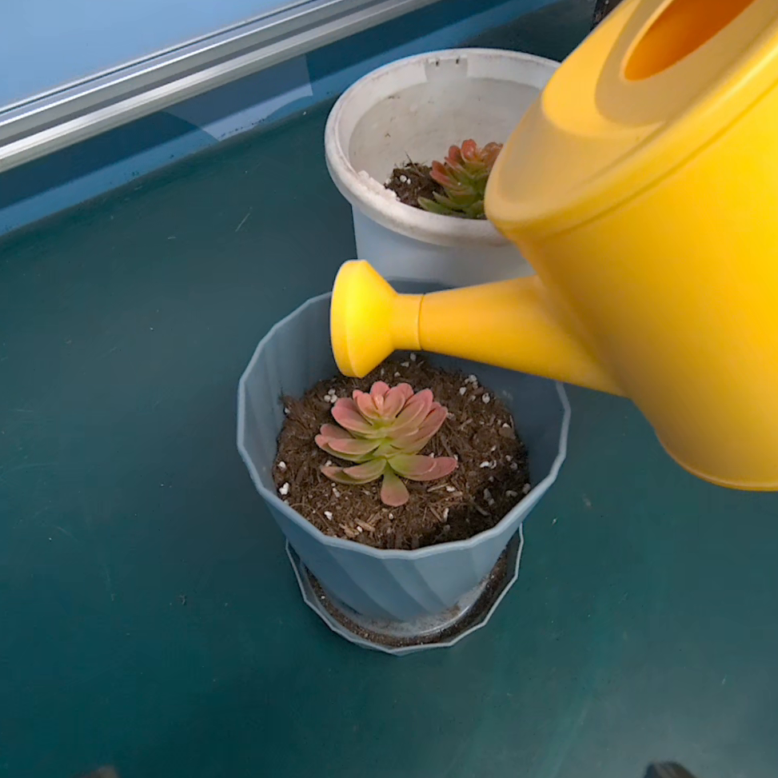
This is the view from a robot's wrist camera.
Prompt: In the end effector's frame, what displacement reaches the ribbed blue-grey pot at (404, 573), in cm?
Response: right: 0.8, down: 3.8 and forward: 10.1

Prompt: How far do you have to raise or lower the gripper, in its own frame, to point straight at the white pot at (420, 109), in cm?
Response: up: 12.2

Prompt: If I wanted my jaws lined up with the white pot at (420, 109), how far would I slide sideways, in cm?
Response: right: 2.4

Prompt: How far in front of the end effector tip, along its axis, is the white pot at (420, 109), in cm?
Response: 32.8

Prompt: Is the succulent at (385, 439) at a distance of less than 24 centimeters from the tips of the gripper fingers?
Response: Yes.

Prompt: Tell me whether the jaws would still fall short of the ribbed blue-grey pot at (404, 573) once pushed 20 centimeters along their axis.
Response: No.

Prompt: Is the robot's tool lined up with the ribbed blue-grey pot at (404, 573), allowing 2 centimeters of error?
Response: No.

